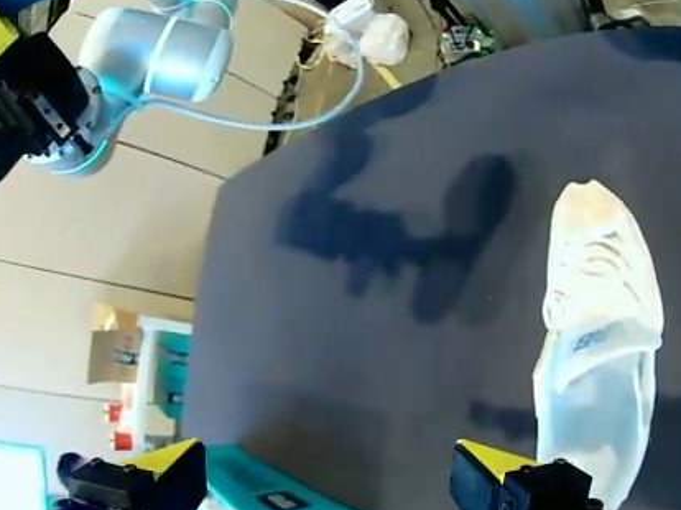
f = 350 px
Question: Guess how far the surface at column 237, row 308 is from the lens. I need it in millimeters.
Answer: roughly 708 mm

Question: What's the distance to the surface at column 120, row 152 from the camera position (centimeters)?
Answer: roughly 171 cm

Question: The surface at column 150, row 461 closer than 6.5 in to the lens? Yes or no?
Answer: yes

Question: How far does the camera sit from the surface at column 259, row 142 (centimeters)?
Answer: roughly 241 cm

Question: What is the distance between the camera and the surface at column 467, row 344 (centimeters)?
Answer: roughly 34 cm

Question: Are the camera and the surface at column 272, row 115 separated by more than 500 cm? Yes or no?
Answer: no

